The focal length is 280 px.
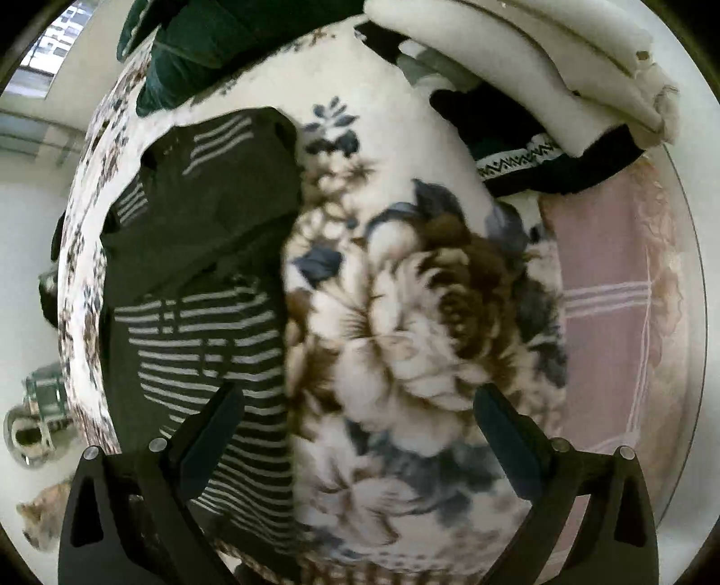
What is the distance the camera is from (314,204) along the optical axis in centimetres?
25.6

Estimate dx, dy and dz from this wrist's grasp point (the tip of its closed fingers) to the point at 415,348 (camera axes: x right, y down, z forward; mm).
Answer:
(44, -2, 93)

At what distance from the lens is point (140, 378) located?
32.8cm

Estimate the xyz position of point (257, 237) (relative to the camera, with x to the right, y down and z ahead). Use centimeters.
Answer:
(-10.1, -6.7, 25.4)

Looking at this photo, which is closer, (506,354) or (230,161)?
(506,354)

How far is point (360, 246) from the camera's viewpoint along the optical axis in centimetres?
24.0

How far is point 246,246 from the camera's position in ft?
0.838

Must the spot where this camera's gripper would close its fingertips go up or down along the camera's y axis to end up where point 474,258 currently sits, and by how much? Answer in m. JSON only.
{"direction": "up", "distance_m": 0.074}

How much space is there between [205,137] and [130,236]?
0.219 meters

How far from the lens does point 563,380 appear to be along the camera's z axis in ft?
0.588

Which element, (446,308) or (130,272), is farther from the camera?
(130,272)

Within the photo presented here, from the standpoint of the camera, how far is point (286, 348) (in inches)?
10.16

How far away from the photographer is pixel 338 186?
0.248 m

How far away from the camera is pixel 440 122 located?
0.216 meters

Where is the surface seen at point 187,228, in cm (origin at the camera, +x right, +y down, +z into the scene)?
(-22.2, -9.9, 29.7)

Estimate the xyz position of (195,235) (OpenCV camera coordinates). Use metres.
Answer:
(-0.201, -0.085, 0.288)

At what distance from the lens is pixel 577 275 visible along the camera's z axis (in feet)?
0.584

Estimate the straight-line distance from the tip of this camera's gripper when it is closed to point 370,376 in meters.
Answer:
0.106

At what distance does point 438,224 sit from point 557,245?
0.105 m

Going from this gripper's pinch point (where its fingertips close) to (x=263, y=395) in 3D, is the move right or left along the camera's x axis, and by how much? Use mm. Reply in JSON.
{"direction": "left", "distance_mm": 96}

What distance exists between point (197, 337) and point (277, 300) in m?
0.123

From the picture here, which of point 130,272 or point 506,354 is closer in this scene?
point 506,354

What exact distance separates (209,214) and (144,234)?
179 mm

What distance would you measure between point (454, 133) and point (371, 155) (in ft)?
0.272

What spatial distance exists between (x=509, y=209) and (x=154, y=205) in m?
0.489
